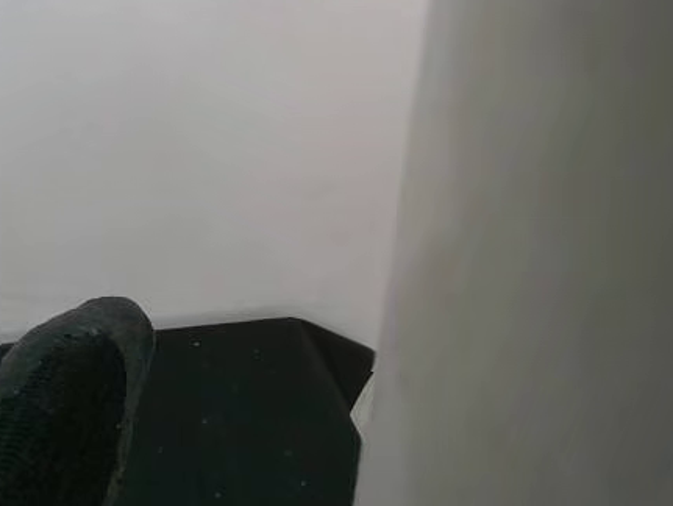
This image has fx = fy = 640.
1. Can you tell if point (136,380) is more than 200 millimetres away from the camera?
No.
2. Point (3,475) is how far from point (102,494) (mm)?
19 millimetres.
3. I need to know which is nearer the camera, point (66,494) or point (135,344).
Point (66,494).
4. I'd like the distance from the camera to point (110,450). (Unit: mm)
75 millimetres.
